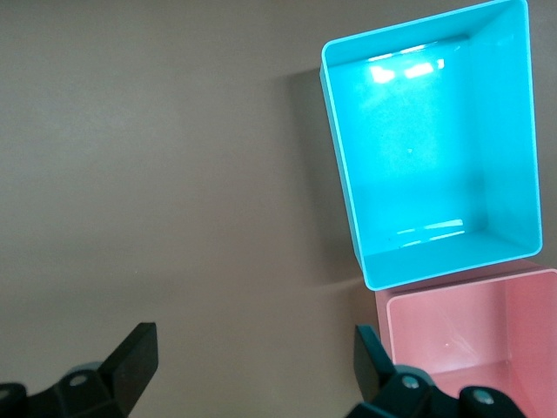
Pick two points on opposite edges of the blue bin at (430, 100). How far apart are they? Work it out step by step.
True span: about 31.8 cm
Edge pixels: (419, 19), (468, 268)
Apparent span = sqrt((468 - 419)^2 + (268 - 19)^2) = 254 px
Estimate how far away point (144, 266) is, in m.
0.540
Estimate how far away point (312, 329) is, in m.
0.569
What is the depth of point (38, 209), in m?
0.518
